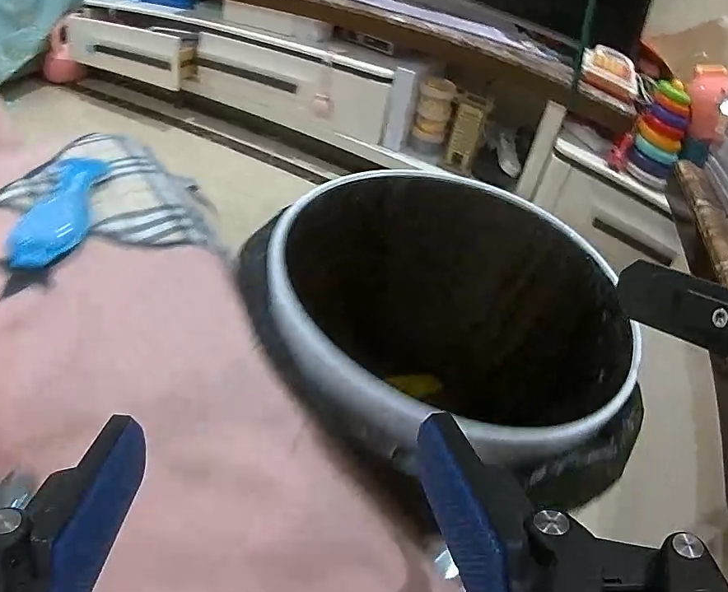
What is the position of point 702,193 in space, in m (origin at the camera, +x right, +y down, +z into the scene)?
(0.539, -0.154, 0.656)

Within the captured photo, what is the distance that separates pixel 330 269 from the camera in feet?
1.02

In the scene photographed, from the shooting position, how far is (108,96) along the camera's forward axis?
144.7 cm

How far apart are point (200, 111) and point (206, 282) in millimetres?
1357

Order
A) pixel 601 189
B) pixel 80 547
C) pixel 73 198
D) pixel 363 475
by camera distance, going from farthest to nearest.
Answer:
1. pixel 601 189
2. pixel 73 198
3. pixel 363 475
4. pixel 80 547

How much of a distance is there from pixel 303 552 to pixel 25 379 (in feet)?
0.44

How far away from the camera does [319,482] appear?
179mm

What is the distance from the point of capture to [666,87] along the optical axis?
34.85 inches

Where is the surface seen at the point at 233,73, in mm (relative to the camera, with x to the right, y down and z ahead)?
(-341, -613, 1269)

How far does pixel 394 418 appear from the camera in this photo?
0.18 metres

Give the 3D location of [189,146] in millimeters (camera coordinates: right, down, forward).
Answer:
(-470, -414, 1301)

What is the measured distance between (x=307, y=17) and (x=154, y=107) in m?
0.59

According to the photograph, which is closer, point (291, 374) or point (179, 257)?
point (291, 374)

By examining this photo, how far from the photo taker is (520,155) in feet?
4.18

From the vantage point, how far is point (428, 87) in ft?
3.77

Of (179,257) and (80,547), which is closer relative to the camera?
(80,547)

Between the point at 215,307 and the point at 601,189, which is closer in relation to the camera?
the point at 215,307

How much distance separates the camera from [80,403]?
178 millimetres

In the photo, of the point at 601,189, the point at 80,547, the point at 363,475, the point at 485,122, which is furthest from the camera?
the point at 485,122

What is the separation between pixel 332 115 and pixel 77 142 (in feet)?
3.21

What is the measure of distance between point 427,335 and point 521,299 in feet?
0.26

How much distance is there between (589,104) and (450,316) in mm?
873

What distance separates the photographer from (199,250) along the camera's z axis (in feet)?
0.85
